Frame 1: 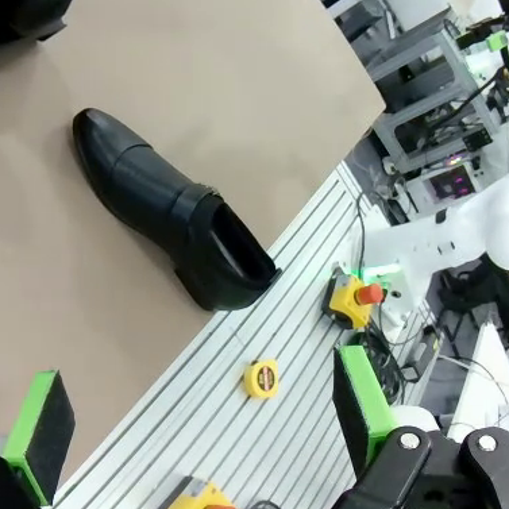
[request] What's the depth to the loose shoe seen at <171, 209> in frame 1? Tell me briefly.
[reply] About 48.1 cm.
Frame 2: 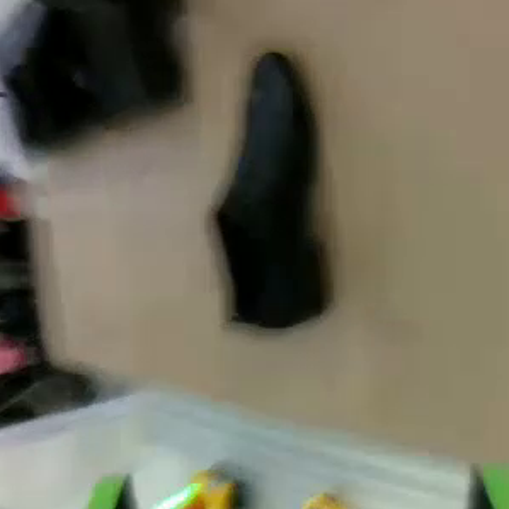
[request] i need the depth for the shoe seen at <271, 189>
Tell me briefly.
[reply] About 54.5 cm.
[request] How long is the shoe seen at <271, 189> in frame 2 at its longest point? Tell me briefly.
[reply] About 26.2 cm.
